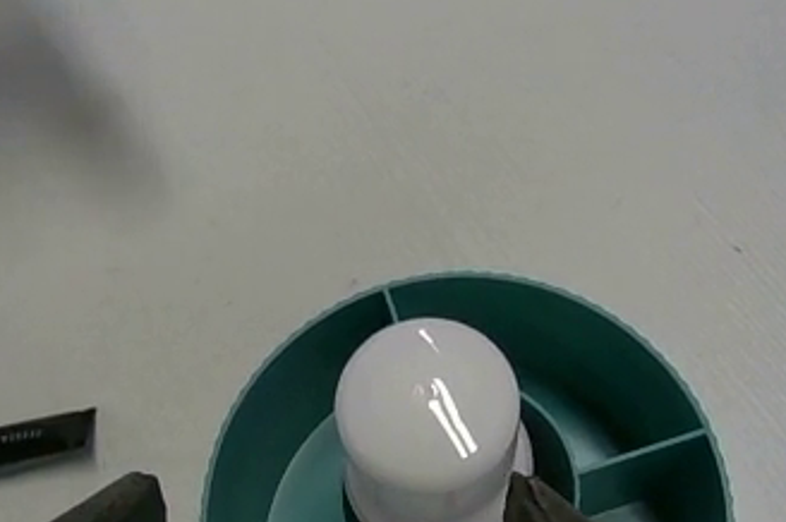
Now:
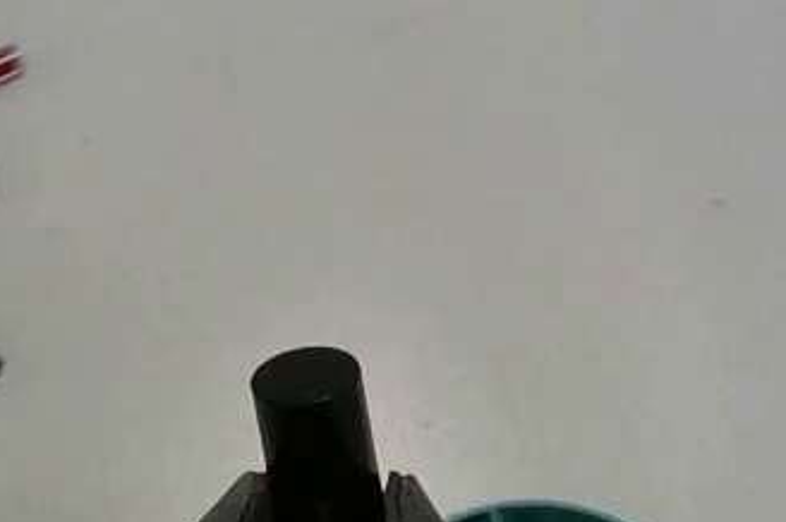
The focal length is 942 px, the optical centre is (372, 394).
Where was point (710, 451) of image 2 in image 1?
[675, 220]
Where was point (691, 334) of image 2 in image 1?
[623, 109]
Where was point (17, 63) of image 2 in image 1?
out of view
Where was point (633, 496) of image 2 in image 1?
[596, 291]
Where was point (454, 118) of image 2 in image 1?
out of view
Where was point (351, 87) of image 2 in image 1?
out of view
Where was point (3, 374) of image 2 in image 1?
out of view
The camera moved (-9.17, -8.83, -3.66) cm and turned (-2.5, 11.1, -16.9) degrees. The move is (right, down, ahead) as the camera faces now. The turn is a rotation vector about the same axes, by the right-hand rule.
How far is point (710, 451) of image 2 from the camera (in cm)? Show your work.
In image 1: (675, 220)
Lens distortion: small
Without the rotation = (675, 220) rotated by (2.5, -11.1, 16.9) degrees = (528, 253)
Shift in y = 253 − 451 = -198 px
Pixels from centre = 253 − 394 = -141 px
Depth = (focal length × move down − pixels from centre × move ahead) / shift = (942 × (-8.83) − (-141) × (-3.66)) / (-198) = (-8317.86 − 516.06) / (-198) = -8833.92 / (-198) = 44.6 cm
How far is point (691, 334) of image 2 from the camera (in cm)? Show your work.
In image 1: (623, 109)
Lens distortion: small
Without the rotation = (623, 109) rotated by (2.5, -11.1, 16.9) degrees = (514, 133)
Shift in y = 133 − 334 = -201 px
Pixels from centre = 133 − 394 = -261 px
Depth = (focal length × move down − pixels from centre × move ahead) / shift = (942 × (-8.83) − (-261) × (-3.66)) / (-201) = (-8317.86 − 955.26) / (-201) = -9273.12 / (-201) = 46.1 cm
